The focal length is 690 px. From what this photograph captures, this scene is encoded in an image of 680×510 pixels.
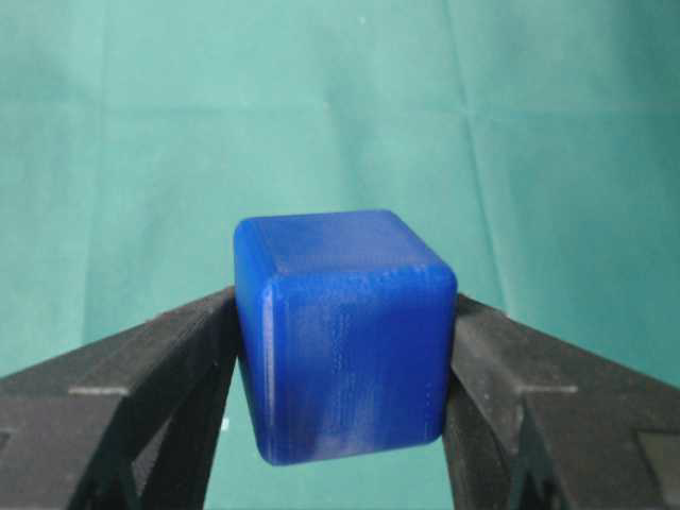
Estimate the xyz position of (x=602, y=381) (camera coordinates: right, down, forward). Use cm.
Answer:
(3.4, 1.5, 8.7)

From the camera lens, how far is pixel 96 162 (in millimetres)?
397

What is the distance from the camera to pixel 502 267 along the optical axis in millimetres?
418

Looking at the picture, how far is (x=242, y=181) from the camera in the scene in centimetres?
40.8

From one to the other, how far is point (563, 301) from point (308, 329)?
0.329m

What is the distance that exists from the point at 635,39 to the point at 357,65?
0.194 metres

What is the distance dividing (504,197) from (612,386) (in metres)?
0.355

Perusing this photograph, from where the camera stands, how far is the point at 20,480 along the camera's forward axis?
7.9 cm

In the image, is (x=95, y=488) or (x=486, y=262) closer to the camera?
(x=95, y=488)

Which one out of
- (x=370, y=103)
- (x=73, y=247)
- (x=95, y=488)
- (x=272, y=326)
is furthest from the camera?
(x=370, y=103)

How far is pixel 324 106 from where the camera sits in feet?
1.402

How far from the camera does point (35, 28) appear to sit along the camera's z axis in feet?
1.353

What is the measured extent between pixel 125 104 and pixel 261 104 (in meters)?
0.080

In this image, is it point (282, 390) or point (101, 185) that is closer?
point (282, 390)

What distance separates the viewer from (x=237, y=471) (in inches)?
14.21

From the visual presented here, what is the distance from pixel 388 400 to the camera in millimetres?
127

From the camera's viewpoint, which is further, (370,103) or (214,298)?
(370,103)

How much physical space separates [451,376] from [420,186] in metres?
0.306

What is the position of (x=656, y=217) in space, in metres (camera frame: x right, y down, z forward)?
(0.203, -0.030, 0.436)

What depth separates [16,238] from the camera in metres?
0.375

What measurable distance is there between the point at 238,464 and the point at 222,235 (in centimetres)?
12.8

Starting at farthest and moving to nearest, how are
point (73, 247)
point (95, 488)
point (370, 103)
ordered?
1. point (370, 103)
2. point (73, 247)
3. point (95, 488)

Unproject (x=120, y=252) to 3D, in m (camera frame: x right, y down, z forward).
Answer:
(-0.119, -0.007, 0.384)
